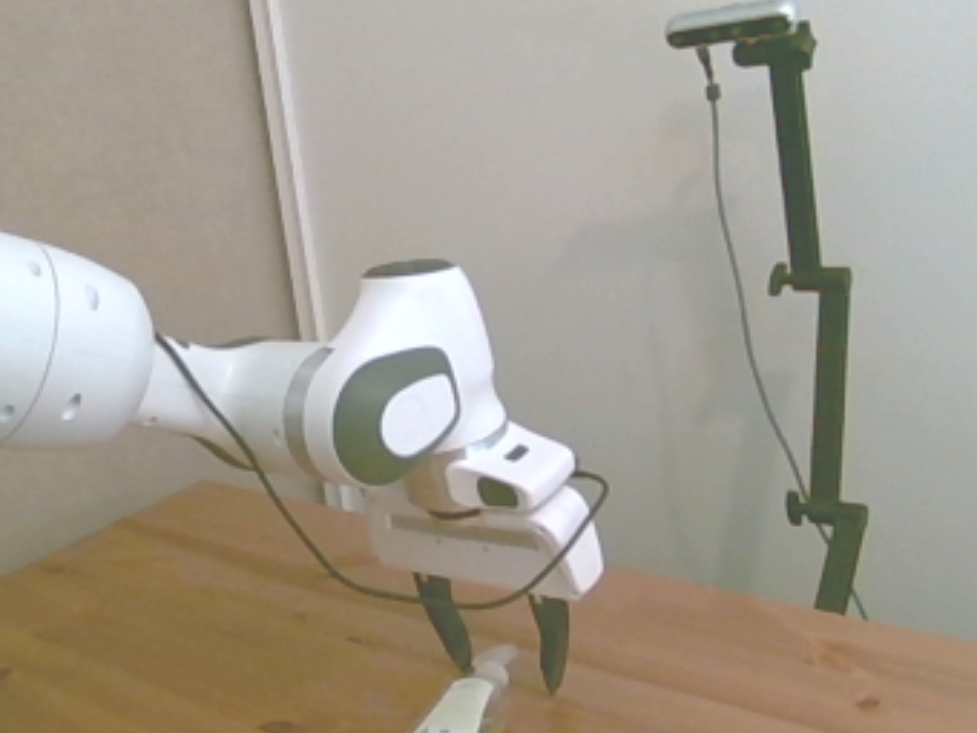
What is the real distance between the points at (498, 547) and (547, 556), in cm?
4.2
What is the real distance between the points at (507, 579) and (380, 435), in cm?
19.3
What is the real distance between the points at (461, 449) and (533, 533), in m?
0.08
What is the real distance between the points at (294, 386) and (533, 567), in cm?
22.5
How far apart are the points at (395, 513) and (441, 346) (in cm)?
18.5
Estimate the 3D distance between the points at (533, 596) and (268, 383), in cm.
25.8
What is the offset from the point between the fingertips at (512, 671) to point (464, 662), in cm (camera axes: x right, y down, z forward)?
-3.7, -0.2, 1.9
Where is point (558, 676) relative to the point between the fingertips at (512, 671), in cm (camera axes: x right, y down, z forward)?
3.0, -0.6, -3.8
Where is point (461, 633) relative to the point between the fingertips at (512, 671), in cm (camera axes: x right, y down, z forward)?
-4.0, -2.6, 1.6
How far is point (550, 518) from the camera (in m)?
0.78
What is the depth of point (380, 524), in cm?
90.7
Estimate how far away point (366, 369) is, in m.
0.72
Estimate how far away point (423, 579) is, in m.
0.91
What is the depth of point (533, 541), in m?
0.81
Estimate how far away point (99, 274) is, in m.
0.58
